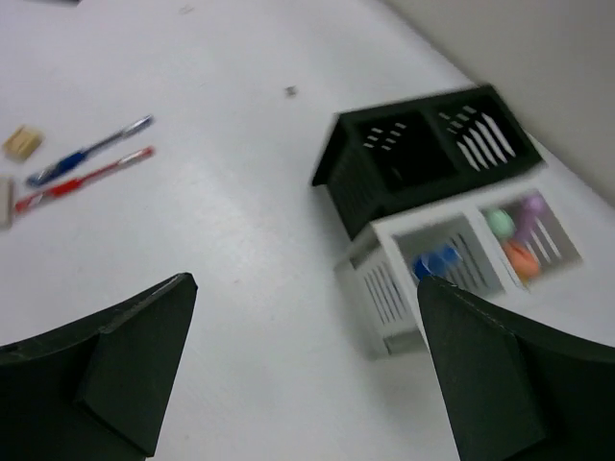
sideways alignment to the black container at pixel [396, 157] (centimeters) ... right by 10.0
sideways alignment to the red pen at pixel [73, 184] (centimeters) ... left by 24.4
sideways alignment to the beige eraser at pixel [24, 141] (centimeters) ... left by 29.9
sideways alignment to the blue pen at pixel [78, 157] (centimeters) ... left by 24.7
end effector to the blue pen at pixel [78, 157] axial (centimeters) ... 24.2
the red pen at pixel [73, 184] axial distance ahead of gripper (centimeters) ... 21.0
